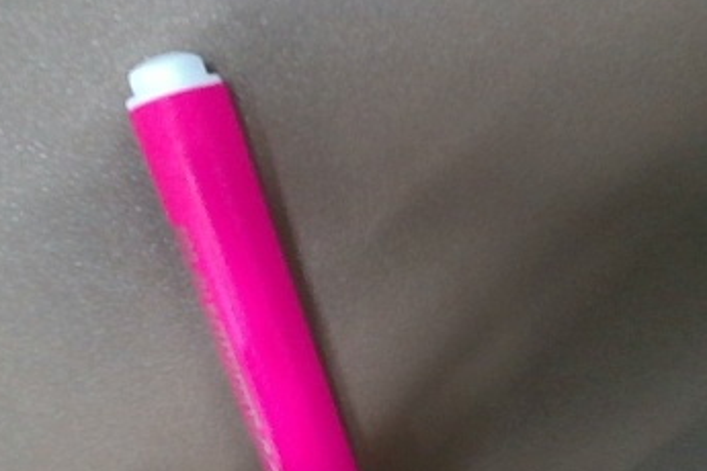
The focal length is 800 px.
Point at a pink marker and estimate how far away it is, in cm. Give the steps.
Location: (267, 381)
Endpoints: (249, 423), (330, 393)
Span in the image = sqrt((330 - 249)^2 + (423 - 393)^2) = 86 px
True span ≈ 1.5 cm
Depth = focal length * true span / span in the image = 800 * 1.5 / 86 = 14.0 cm
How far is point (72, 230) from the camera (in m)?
0.13
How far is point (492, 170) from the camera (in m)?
0.14
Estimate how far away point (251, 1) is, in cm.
12.7
